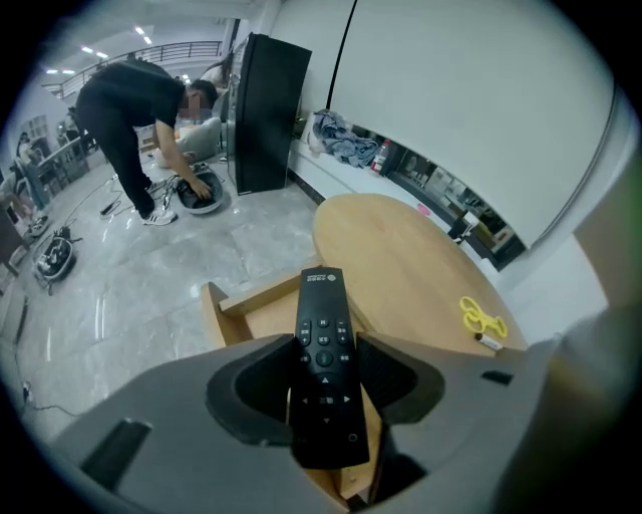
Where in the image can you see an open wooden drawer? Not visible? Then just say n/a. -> (251, 311)
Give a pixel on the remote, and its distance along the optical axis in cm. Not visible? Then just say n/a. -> (324, 341), 9.6 centimeters
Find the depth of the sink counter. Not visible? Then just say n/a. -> n/a
